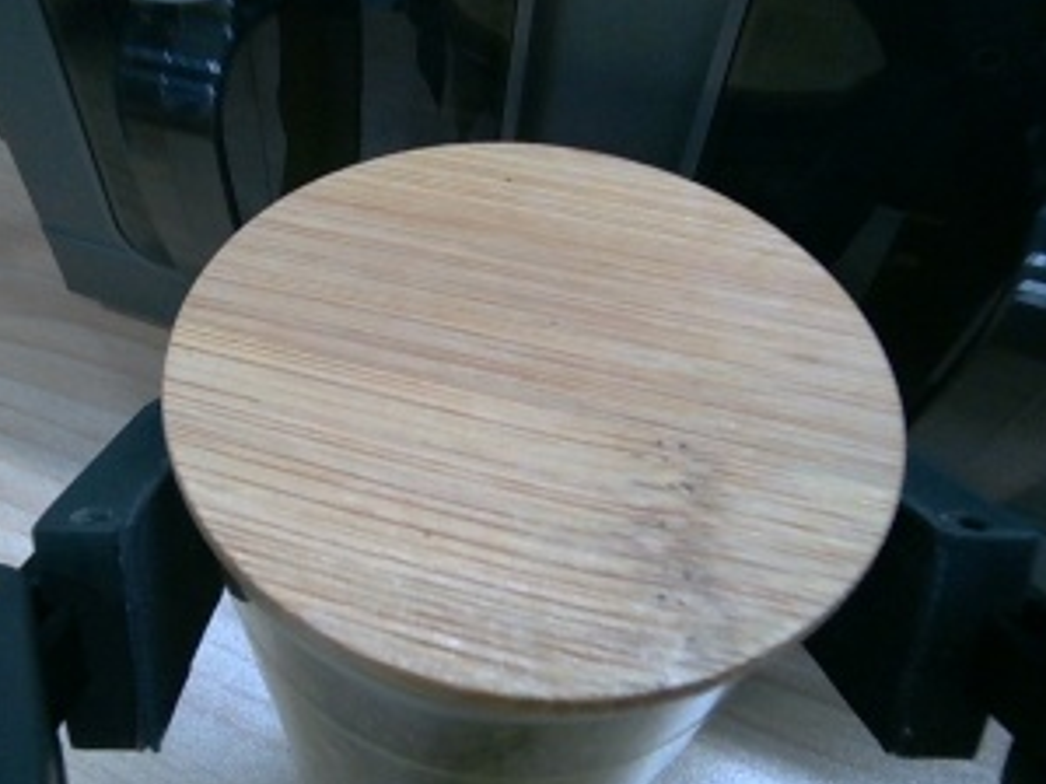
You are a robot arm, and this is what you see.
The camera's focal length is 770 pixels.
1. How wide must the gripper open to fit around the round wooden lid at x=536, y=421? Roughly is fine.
About 6 centimeters.
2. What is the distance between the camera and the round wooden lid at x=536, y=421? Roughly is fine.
About 6 centimeters.
